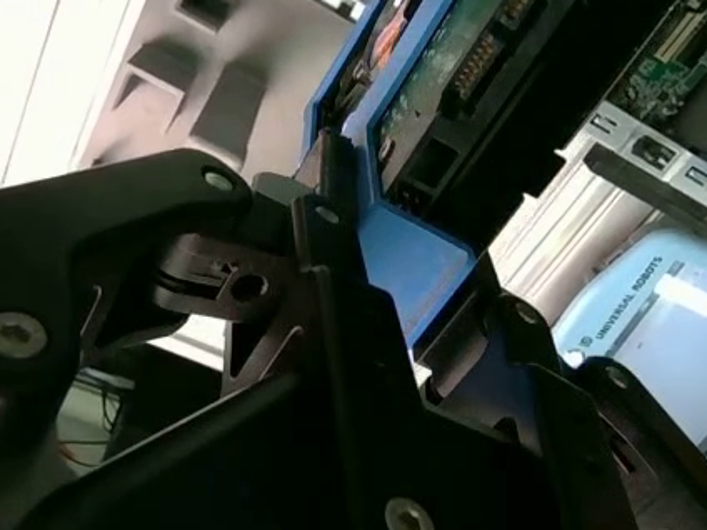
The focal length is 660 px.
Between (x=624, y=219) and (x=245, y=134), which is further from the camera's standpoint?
(x=624, y=219)

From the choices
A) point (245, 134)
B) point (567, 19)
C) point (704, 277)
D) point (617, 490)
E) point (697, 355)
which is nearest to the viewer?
point (617, 490)

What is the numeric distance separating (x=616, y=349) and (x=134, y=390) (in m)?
1.078

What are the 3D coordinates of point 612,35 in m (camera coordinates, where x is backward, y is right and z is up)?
(-0.118, 0.047, 0.041)

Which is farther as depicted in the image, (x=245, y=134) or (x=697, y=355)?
(x=697, y=355)

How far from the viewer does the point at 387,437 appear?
7.5 cm

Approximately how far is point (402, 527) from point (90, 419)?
1.601 m

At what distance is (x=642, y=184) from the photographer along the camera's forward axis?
31.6 centimetres

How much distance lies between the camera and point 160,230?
0.307ft

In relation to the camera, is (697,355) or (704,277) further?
(697,355)

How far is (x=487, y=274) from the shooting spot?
13.9cm

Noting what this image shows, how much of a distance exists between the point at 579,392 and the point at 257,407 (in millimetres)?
53

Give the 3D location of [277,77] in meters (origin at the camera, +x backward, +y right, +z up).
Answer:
(-0.431, -0.050, 0.124)

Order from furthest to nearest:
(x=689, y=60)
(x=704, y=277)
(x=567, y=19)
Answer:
(x=704, y=277), (x=689, y=60), (x=567, y=19)

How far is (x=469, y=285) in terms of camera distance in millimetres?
139

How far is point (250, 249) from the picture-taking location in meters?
0.105

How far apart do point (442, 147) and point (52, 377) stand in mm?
89

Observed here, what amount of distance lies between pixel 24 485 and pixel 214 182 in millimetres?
56

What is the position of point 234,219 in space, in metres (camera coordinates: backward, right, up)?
(-0.106, -0.019, 0.007)

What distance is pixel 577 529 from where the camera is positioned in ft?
0.253

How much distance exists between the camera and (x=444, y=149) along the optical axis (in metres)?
0.133

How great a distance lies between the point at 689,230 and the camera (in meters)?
0.486

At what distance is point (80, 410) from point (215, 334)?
3.638 feet
